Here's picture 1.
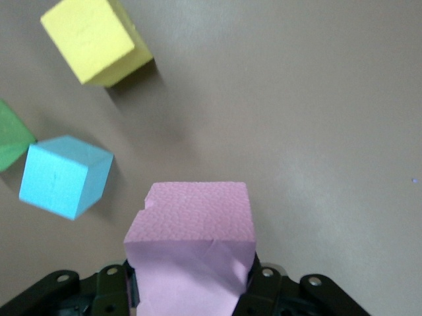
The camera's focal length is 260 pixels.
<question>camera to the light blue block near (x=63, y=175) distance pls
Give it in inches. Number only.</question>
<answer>9.6</answer>
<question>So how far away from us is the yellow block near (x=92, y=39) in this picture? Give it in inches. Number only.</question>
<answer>8.5</answer>
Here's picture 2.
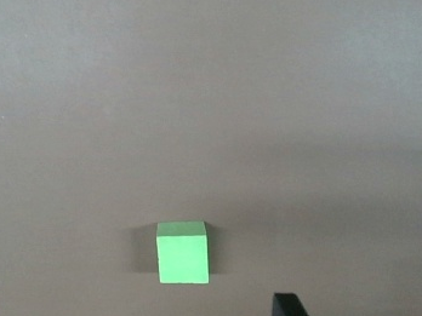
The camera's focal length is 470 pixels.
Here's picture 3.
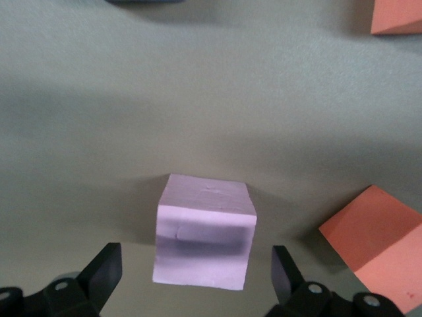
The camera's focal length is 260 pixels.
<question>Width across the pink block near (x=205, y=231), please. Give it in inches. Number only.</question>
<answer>2.4</answer>
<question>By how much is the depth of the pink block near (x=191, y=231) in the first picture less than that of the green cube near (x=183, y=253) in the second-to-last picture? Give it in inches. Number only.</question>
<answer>17.4</answer>
